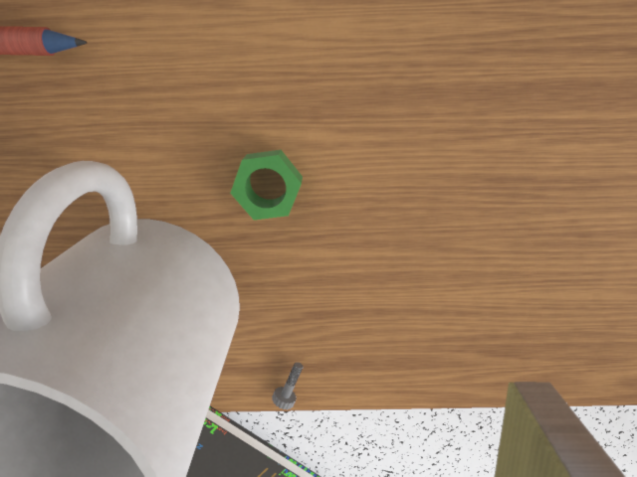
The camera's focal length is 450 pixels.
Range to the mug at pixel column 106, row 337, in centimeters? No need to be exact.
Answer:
Somewhere near 12 centimeters.
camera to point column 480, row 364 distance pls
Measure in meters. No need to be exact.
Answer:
About 0.23 meters.
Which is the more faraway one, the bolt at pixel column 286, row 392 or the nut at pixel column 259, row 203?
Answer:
The bolt is the farther one.
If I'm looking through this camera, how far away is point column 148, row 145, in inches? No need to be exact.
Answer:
The camera is 7 inches from point column 148, row 145.
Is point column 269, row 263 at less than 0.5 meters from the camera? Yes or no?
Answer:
Yes
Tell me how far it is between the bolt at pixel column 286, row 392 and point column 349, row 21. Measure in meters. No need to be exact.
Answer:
I get 0.17 meters.
